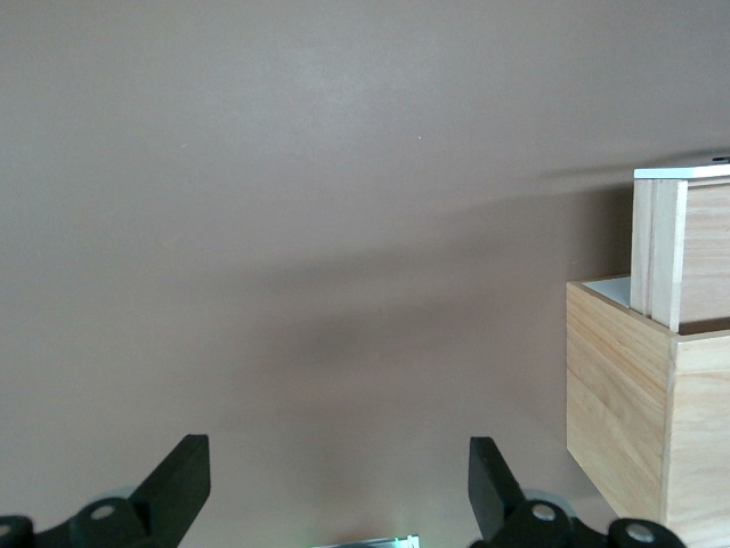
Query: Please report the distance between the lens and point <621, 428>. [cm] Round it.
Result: 48 centimeters
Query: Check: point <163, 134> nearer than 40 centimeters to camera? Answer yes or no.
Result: No
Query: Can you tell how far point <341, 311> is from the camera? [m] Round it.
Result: 0.57 meters
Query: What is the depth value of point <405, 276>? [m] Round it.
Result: 0.56 meters
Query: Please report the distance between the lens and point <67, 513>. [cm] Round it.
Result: 63 centimeters
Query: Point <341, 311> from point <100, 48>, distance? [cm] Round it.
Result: 40 centimeters
